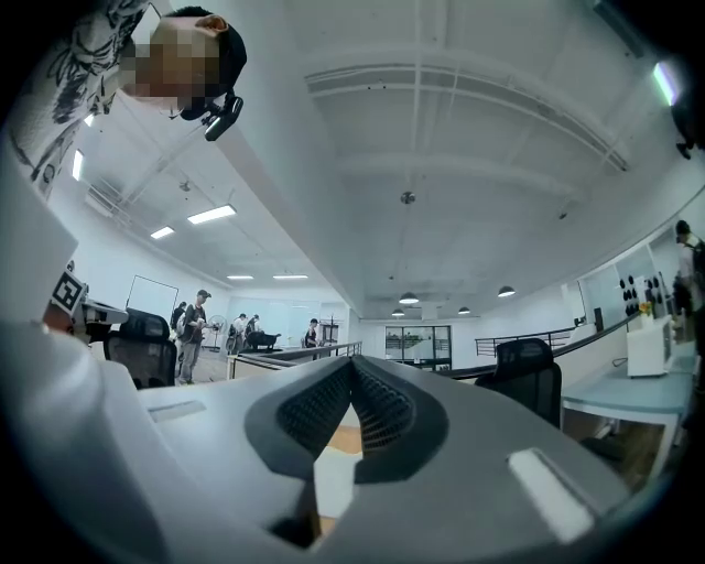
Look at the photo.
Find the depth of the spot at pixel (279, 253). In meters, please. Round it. 4.95
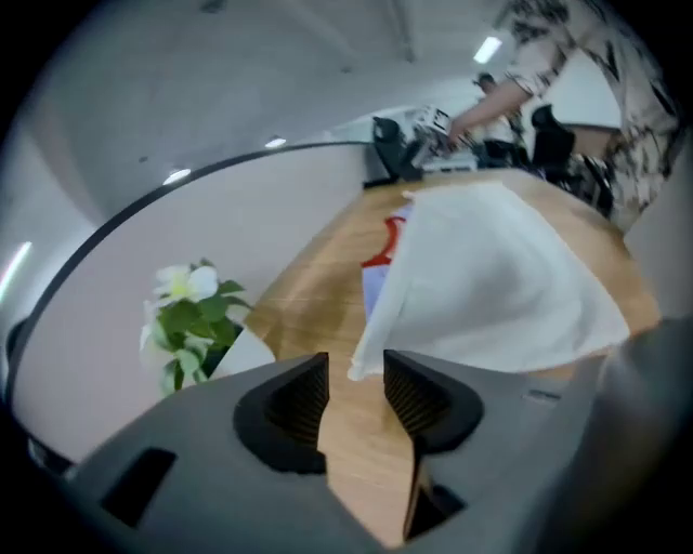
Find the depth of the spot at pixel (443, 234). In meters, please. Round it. 0.24
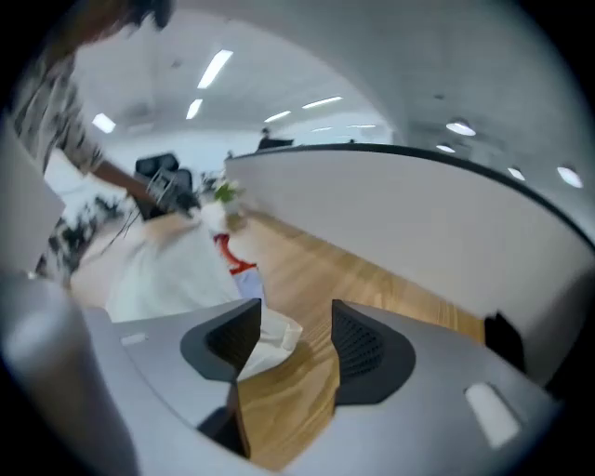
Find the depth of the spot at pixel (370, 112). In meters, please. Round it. 3.20
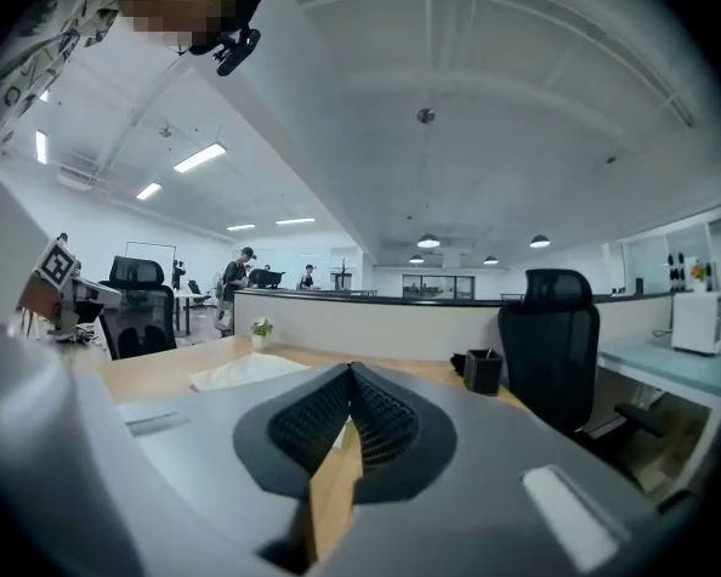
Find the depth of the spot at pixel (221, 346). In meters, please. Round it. 0.68
